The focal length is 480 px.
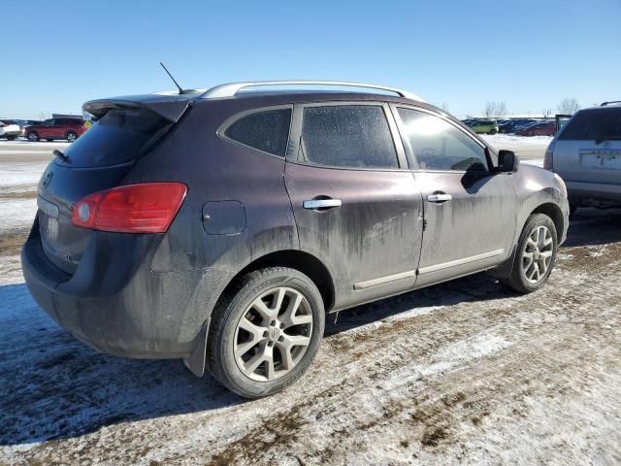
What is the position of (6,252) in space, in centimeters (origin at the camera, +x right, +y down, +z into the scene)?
(-351, 23, 556)

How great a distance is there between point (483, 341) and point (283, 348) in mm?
1552

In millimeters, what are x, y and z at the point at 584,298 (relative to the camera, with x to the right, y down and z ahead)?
(2424, 579, 4258)

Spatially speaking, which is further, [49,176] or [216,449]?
[49,176]

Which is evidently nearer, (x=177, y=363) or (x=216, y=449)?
(x=216, y=449)

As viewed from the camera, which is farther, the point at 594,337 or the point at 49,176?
the point at 594,337

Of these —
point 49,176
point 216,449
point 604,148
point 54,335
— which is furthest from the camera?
point 604,148

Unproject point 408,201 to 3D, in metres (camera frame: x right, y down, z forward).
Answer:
(0.67, -0.22, 3.29)

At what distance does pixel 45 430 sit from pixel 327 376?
1.57 meters

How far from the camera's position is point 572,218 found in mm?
7812

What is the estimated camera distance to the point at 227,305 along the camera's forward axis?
8.43 ft

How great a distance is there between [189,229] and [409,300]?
247 centimetres

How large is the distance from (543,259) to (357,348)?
2181mm

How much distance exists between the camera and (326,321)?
3668mm

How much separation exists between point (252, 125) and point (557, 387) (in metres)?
2.36

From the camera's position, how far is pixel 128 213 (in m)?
2.30

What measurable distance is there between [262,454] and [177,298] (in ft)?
2.83

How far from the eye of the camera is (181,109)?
260 centimetres

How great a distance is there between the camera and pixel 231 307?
257 centimetres

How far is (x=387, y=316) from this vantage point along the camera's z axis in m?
3.91

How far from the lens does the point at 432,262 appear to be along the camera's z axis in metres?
3.54

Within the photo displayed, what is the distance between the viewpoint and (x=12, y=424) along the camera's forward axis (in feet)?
8.23

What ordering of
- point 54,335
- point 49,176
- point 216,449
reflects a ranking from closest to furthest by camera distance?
point 216,449 < point 49,176 < point 54,335
